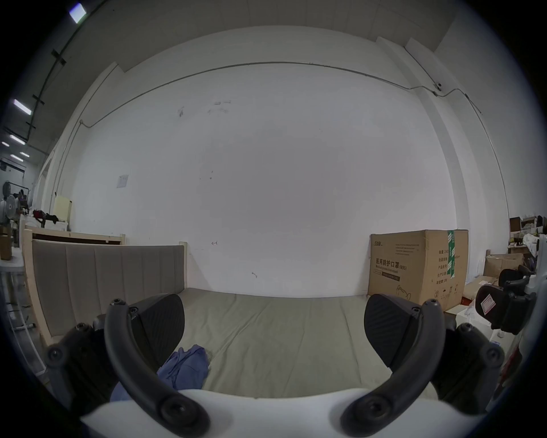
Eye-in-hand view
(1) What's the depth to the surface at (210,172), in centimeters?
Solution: 130.6 cm from the camera.
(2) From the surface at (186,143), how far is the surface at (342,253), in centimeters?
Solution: Around 175.8 cm, point to point.
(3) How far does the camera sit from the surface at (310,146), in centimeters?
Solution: Its depth is about 129.2 cm.
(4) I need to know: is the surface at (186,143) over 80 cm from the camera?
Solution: Yep.
